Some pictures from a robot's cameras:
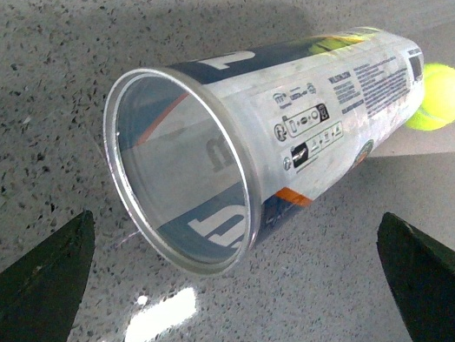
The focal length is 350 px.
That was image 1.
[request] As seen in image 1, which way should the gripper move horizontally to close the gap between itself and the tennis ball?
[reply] right
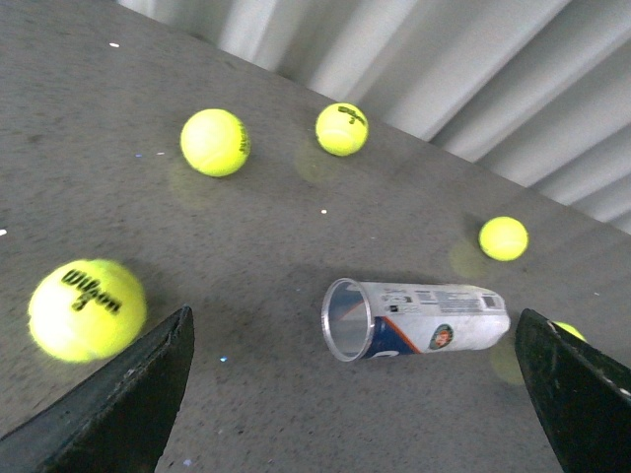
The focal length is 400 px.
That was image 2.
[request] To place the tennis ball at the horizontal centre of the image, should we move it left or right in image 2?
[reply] right
